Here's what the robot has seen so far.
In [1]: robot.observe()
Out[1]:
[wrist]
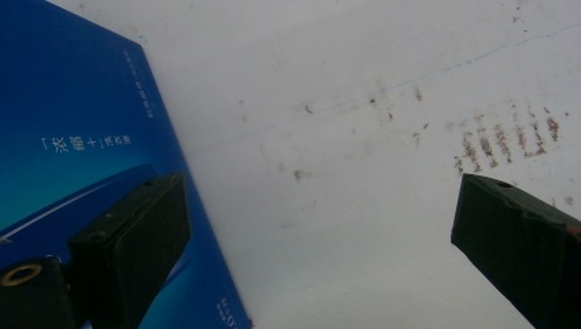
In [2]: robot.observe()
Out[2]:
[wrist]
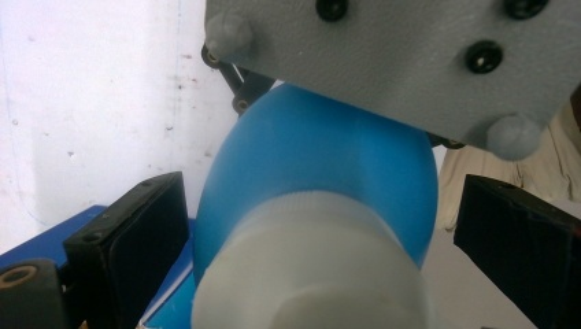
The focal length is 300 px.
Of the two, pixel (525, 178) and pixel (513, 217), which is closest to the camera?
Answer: pixel (513, 217)
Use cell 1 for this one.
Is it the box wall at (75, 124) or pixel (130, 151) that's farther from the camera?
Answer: pixel (130, 151)
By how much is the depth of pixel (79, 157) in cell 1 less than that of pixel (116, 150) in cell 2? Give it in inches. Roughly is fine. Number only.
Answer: 8
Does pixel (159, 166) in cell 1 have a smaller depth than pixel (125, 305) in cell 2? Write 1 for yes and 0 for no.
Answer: 0
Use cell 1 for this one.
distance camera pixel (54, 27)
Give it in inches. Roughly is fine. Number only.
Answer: 5
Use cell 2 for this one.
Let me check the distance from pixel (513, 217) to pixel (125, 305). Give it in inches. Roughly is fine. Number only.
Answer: 4
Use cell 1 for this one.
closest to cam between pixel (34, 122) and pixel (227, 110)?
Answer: pixel (34, 122)
